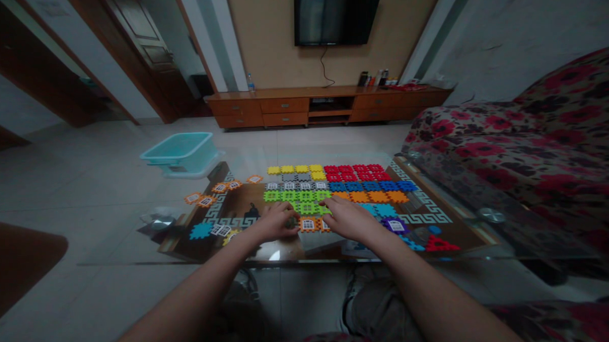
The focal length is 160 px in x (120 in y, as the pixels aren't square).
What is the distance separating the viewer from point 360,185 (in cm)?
56.5

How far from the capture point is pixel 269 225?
0.342 m

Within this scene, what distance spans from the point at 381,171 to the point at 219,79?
6.685 ft

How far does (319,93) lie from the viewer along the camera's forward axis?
6.128 ft

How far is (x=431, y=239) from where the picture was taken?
1.360 feet

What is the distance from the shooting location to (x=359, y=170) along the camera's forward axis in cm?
64.2

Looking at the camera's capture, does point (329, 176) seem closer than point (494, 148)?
Yes

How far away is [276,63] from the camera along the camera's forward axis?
1.624m

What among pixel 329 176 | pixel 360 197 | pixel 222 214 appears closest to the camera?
pixel 360 197

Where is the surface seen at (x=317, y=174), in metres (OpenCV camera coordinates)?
(0.050, 0.019, 0.601)

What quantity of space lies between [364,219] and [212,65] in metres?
2.234

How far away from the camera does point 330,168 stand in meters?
0.641

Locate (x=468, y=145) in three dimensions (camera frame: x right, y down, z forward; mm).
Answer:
(853, -177, 881)

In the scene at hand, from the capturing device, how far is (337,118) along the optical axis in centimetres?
191.0

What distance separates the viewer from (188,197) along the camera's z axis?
50.4 cm

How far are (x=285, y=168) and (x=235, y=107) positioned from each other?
57.73 inches

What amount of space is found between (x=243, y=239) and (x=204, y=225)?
0.679 ft

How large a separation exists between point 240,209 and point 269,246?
0.278 m

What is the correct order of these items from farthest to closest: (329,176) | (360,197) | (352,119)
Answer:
(352,119) → (329,176) → (360,197)

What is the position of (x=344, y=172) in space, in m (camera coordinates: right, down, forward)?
(0.154, 0.007, 0.623)

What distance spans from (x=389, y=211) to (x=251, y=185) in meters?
0.800

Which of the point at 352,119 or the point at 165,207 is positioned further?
the point at 352,119
